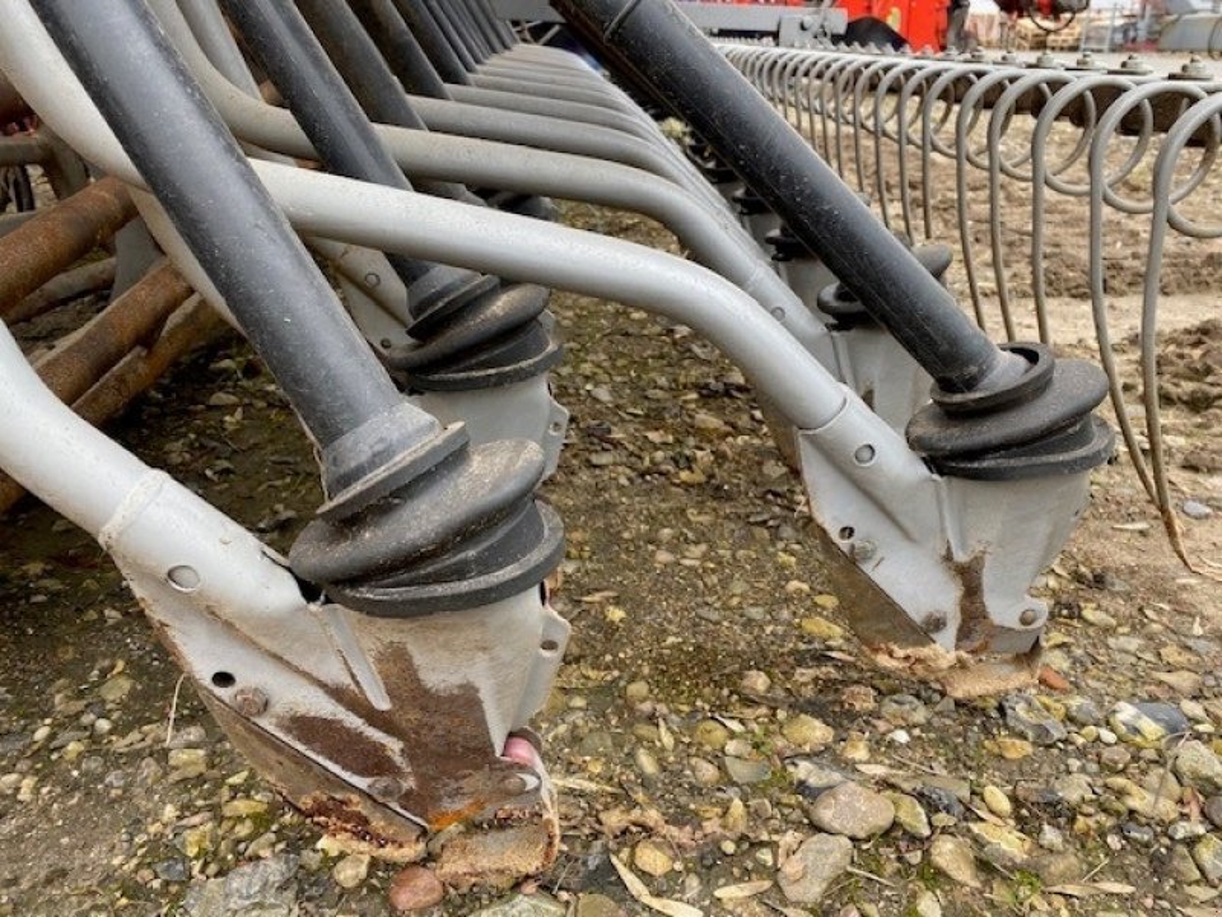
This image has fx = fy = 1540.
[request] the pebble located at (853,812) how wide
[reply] Just about 35 millimetres.
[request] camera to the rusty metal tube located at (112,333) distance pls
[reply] I'd estimate 1343 millimetres.
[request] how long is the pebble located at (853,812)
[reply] Looks like 58 millimetres.
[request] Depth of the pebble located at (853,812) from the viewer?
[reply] Roughly 1019 millimetres from the viewpoint.
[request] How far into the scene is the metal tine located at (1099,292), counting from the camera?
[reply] Close to 1186 millimetres.
